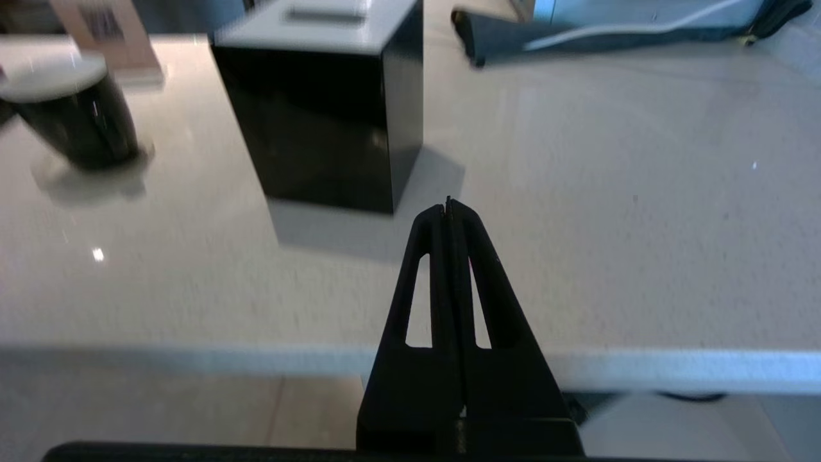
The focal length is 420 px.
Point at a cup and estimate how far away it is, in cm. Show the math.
Location: (74, 115)
Opposite edges: (51, 60), (84, 169)
Size in pixels = sqrt((84 - 51)^2 + (169 - 60)^2) = 114 px
Actual size: about 10.8 cm
Depth = focal length * actual size / size in pixels = 420 * 10.8 / 114 = 39.8 cm
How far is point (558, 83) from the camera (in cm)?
53.4
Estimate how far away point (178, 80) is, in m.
0.552
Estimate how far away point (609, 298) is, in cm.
30.5
